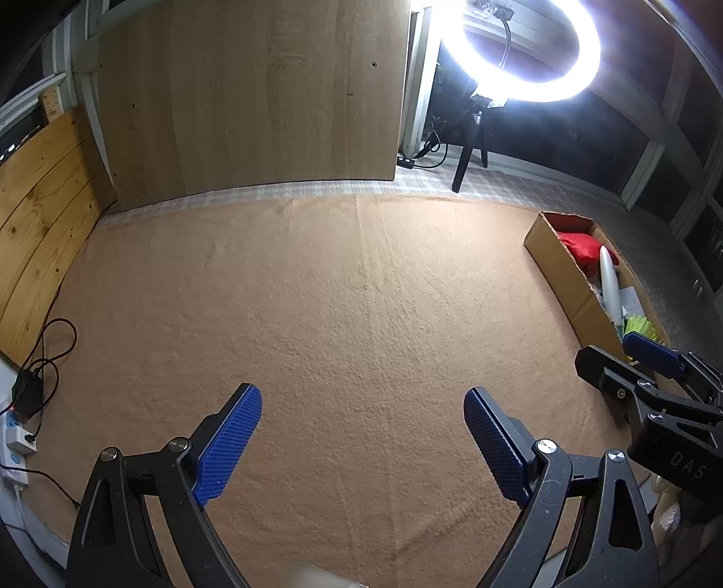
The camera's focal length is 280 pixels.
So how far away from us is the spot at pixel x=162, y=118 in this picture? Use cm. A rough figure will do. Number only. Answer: 29
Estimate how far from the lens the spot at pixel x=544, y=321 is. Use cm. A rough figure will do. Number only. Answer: 30
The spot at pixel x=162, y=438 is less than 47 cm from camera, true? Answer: yes
